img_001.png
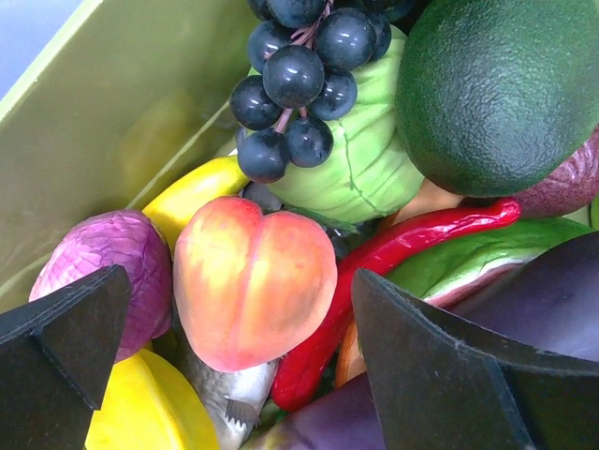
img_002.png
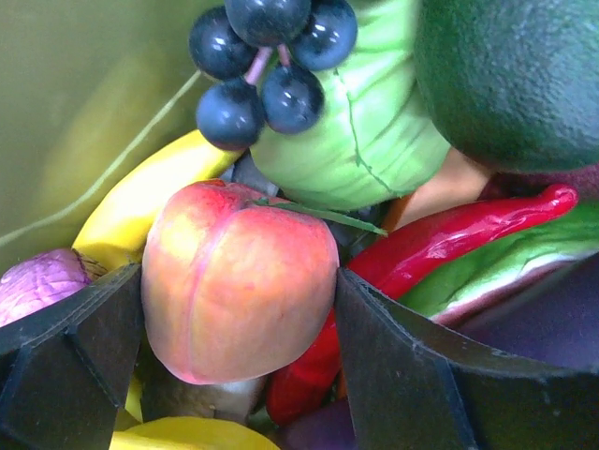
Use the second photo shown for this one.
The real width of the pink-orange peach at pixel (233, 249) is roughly six centimetres.
